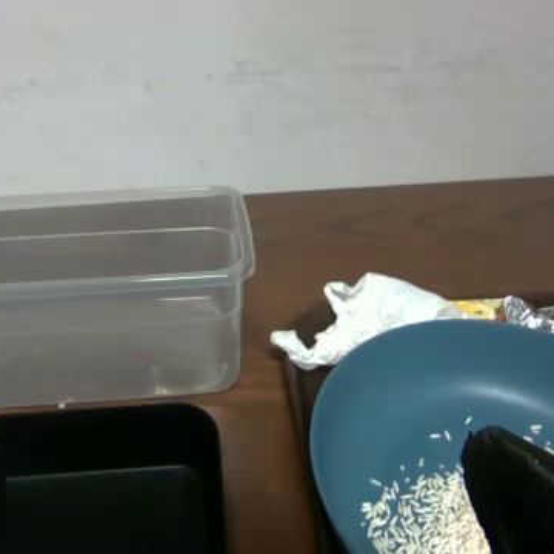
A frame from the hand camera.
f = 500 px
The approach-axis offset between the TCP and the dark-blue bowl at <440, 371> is 18.3 centimetres.
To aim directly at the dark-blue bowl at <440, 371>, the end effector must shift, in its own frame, down.
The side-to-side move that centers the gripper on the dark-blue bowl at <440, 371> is 13.0 centimetres right.
